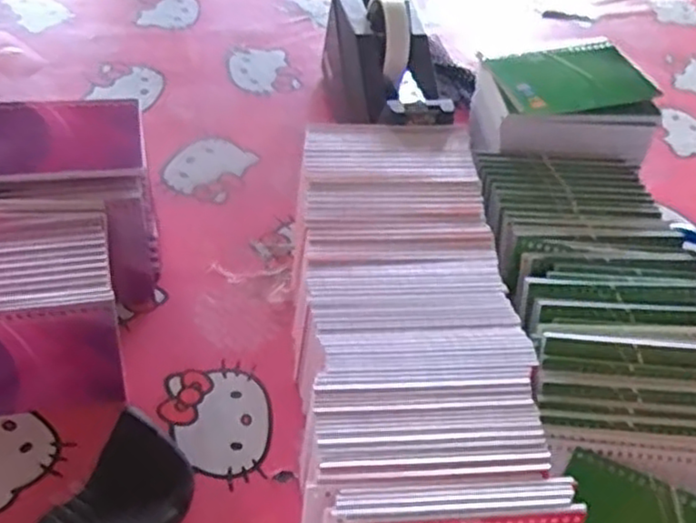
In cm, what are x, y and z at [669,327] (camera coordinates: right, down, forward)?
(21.4, 4.5, 48.7)

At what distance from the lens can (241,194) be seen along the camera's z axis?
597 mm

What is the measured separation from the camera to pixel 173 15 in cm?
76.4

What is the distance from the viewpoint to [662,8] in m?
0.943

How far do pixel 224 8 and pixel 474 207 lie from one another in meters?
0.435

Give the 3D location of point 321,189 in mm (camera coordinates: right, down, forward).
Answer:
(-20, -51, 502)

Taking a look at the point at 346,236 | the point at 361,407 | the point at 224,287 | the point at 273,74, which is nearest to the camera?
the point at 361,407

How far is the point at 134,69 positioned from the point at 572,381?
0.508 m

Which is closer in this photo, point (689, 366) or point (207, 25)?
point (689, 366)

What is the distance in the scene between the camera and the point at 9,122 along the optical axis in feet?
1.588

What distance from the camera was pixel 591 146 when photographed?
608mm

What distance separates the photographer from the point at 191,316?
20.05 inches

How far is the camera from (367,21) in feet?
2.110

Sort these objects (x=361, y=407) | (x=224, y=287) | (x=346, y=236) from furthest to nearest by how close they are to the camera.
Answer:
(x=224, y=287) → (x=346, y=236) → (x=361, y=407)

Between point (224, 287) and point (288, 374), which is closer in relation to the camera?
point (288, 374)

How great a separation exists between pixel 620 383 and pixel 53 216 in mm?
386

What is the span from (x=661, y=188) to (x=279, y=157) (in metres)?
0.363

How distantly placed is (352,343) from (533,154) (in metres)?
0.268

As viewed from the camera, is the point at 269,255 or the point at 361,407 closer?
the point at 361,407

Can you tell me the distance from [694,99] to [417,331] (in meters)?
0.549

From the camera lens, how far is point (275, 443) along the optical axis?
1.481 feet

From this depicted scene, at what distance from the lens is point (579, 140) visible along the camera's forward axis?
602 mm

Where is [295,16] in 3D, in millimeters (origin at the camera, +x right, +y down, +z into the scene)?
(-61, -278, 798)
